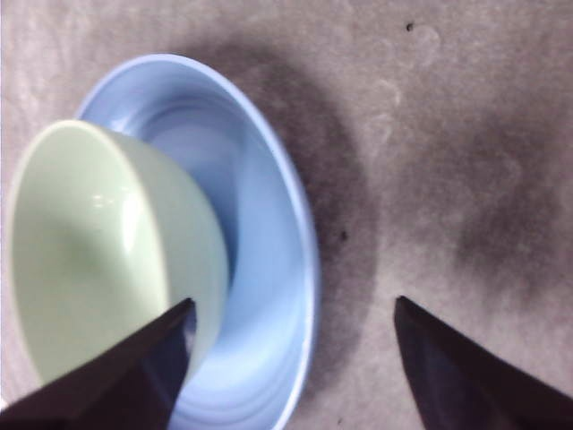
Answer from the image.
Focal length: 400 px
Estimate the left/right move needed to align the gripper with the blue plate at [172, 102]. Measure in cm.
left: 6.3 cm
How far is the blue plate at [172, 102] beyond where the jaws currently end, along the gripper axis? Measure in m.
0.109 m
